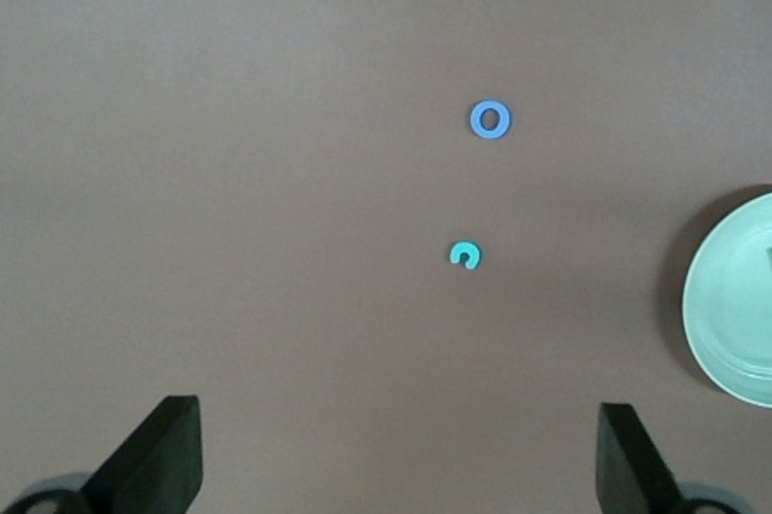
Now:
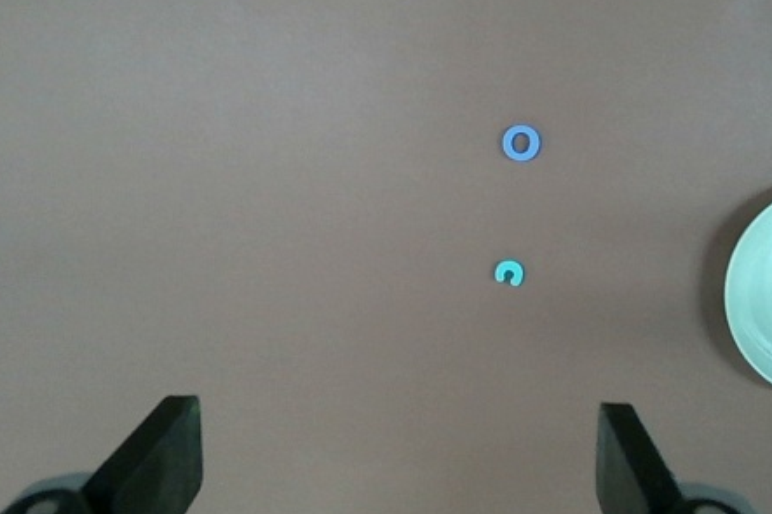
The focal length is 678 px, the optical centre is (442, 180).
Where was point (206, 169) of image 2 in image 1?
[145, 118]
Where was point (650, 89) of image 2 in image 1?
[630, 75]
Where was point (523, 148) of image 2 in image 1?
[492, 126]
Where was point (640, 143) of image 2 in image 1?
[613, 131]
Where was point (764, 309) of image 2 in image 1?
[720, 311]
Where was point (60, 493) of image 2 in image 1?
on the gripper
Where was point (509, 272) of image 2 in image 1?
[465, 254]
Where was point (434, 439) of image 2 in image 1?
[372, 421]
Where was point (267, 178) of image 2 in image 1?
[212, 133]
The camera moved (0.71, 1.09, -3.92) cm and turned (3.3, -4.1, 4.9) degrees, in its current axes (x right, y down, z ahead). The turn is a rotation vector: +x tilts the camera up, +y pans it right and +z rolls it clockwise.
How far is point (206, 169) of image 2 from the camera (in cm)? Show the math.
Same point in image 1: (145, 118)
Lens distortion: small
Corrected for the turn = (145, 118) rotated by (-3.3, 4.1, -4.9) degrees = (199, 181)
Disparity in y = 181 - 169 = 12 px
Pixels from centre = 181 - 180 = 1 px
Depth = (focal length * move down - pixels from centre * move ahead) / disparity = (678 * 1.09 - 1 * (-3.92)) / 12 = (739.02 - (-3.92)) / 12 = 742.94 / 12 = 61.9 cm
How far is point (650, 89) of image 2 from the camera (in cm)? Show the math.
Same point in image 1: (630, 75)
Lens distortion: small
Corrected for the turn = (630, 75) rotated by (-3.3, 4.1, -4.9) degrees = (673, 95)
Disparity in x = 673 - 650 = 23 px
Pixels from centre = 673 - 442 = 231 px
Depth = (focal length * move right - pixels from centre * move ahead) / disparity = (678 * 0.71 - 231 * (-3.92)) / 23 = (481.38 - (-905.52)) / 23 = 1386.9 / 23 = 60.3 cm
